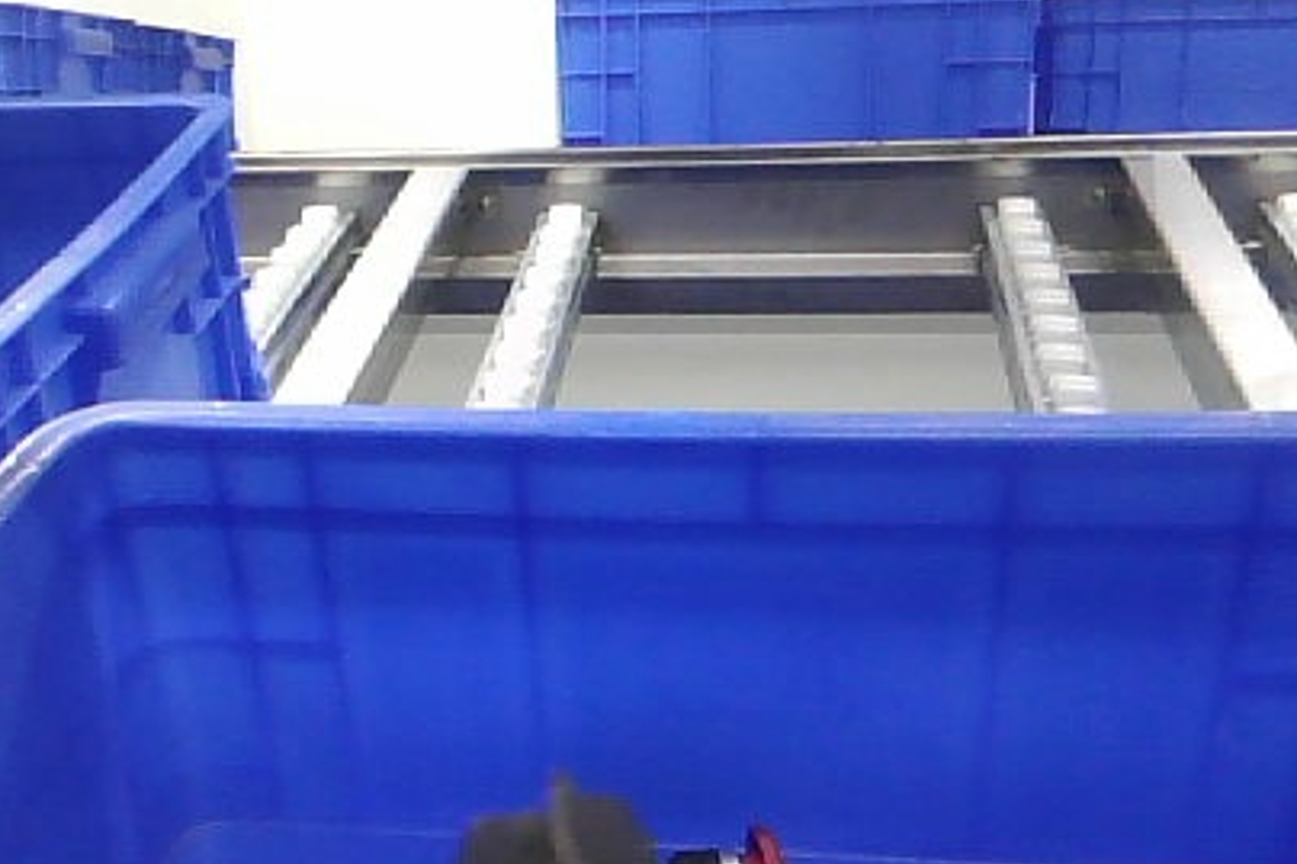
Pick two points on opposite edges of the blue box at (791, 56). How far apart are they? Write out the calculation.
True size ≈ 42.6 cm
Endpoints: (558, 63), (1030, 49)
Size in pixels = √((1030 − 558)² + (63 − 49)²) = 472 px
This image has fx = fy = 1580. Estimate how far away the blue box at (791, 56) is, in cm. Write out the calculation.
Distance = focal length × true size / size in pixels = 1580 × 42.6 / 472 = 142.6 cm
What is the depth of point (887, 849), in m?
0.52
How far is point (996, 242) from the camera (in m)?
1.04
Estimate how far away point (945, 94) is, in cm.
145.4
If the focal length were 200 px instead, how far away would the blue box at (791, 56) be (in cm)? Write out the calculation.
Distance = focal length × true size / size in pixels = 200 × 42.6 / 472 = 18.1 cm
